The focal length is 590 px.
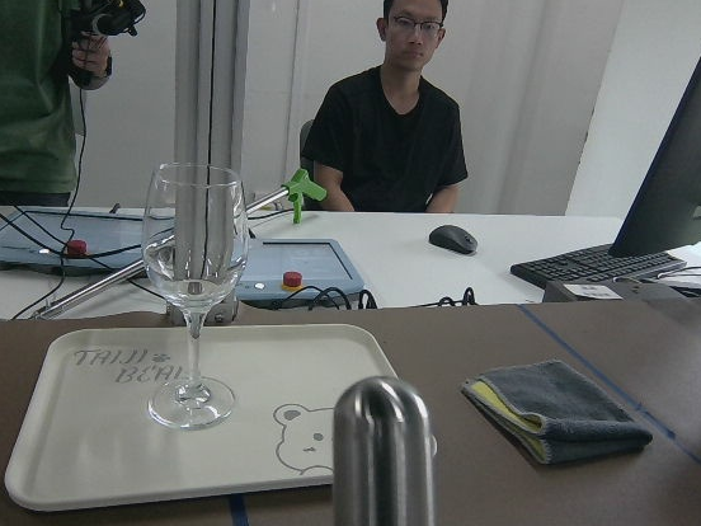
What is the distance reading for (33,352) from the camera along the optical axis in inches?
21.13

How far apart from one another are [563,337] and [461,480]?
0.314 meters

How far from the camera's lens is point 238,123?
55.7 centimetres

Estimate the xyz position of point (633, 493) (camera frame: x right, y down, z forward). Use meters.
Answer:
(0.221, 0.180, 0.460)

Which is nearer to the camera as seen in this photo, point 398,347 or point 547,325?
point 398,347

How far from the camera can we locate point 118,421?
46.0 centimetres

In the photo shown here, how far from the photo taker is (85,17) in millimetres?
1137

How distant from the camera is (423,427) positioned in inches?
4.61

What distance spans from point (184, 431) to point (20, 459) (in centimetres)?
11.4

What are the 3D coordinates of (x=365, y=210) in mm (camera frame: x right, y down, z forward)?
(45, -165, 1853)

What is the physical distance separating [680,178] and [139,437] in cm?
82.8

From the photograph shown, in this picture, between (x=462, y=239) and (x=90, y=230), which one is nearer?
(x=90, y=230)

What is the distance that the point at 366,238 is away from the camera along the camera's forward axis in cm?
125.9

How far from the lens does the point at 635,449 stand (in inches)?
20.28

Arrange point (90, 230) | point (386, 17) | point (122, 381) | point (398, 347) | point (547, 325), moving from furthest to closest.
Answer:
point (386, 17), point (90, 230), point (547, 325), point (398, 347), point (122, 381)

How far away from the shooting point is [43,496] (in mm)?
381

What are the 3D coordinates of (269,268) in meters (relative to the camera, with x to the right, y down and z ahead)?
(-0.134, 0.010, 0.976)

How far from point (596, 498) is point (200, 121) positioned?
0.461m

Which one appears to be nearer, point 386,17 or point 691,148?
point 691,148

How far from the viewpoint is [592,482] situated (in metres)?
0.466

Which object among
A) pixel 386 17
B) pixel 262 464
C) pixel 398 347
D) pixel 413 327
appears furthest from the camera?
pixel 386 17

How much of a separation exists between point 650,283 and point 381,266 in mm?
473

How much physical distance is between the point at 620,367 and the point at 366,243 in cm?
65.8
